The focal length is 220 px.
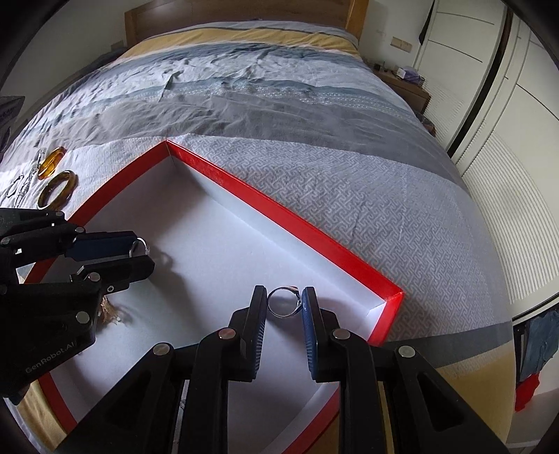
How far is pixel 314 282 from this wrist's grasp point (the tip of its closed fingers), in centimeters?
2.0

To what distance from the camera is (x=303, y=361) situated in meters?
0.105

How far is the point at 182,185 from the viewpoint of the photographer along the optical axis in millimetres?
158

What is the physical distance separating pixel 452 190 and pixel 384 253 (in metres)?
0.163

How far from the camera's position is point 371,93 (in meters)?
0.355

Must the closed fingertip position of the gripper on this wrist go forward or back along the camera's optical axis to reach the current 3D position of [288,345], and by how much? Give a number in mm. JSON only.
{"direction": "back", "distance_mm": 20}

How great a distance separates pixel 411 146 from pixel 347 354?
0.948 ft

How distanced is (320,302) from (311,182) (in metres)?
0.097

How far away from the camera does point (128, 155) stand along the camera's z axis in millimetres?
180

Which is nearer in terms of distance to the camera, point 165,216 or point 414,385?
point 414,385

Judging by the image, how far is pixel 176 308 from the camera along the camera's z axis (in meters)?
0.116

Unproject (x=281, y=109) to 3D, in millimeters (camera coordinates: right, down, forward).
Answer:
(-4, -173, 253)

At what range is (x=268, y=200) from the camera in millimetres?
113

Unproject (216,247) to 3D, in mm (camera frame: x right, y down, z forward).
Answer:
(-45, 6, 136)

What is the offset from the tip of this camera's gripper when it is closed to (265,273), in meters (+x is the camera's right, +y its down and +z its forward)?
(-0.012, -0.015, 0.000)

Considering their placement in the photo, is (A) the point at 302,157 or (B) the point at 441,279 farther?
(A) the point at 302,157

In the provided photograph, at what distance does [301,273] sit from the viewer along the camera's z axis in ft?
0.425

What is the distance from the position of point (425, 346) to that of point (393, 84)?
57.50 inches

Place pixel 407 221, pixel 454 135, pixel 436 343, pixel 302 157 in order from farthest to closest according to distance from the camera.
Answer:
pixel 454 135 > pixel 302 157 > pixel 407 221 > pixel 436 343

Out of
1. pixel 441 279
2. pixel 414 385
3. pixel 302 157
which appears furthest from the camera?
pixel 302 157

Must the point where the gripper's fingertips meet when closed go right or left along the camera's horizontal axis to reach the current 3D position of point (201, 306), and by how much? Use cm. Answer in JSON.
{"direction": "left", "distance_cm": 5.0}

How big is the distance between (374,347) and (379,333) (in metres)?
0.023

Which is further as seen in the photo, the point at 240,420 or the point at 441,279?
the point at 441,279

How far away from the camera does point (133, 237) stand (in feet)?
0.405

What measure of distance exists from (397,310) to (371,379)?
0.048 meters

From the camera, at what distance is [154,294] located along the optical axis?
0.387 ft

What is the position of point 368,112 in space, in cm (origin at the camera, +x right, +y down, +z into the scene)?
(13.5, -20.2, 28.6)
